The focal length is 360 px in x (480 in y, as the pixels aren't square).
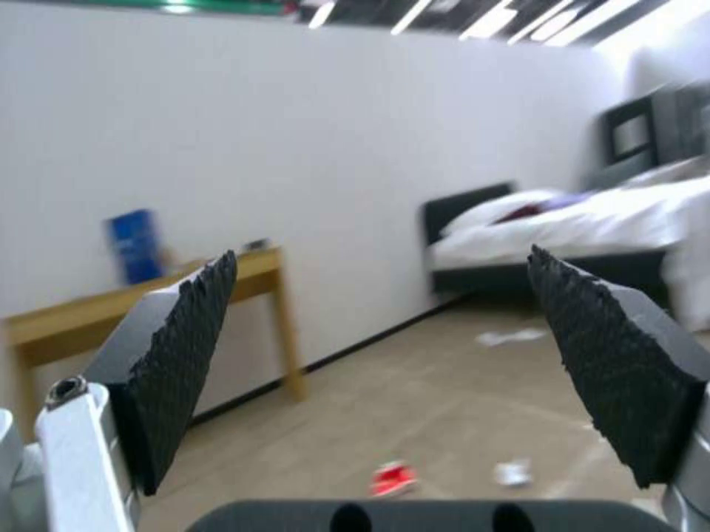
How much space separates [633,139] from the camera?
15.196 feet

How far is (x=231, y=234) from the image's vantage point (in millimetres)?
2640

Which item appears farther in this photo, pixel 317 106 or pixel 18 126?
pixel 317 106

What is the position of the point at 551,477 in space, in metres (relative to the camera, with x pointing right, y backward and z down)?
(0.637, -1.166, 0.525)

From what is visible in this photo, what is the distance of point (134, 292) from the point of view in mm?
1941

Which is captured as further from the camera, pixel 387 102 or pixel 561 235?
pixel 387 102

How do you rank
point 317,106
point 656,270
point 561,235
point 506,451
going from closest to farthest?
point 506,451, point 656,270, point 561,235, point 317,106

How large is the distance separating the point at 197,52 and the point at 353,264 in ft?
5.566

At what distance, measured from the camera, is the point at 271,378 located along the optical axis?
2748 millimetres

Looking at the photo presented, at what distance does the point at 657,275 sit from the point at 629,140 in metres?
3.575

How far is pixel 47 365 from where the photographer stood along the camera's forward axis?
2.048m

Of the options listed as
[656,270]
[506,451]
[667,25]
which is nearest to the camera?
[506,451]

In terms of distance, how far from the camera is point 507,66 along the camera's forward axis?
4.280m

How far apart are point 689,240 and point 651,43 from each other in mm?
5327

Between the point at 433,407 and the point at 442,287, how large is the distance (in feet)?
5.781

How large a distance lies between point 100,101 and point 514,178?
3990mm

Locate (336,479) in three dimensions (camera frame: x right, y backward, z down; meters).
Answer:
(-0.085, -1.487, 0.671)

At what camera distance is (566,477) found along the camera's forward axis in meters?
1.150

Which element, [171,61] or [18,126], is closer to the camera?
[18,126]

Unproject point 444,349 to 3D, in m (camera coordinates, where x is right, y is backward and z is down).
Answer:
(0.623, -2.554, 0.452)

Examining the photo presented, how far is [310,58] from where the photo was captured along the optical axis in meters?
3.033

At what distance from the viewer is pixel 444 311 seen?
3557 millimetres

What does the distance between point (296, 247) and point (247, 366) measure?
0.777m
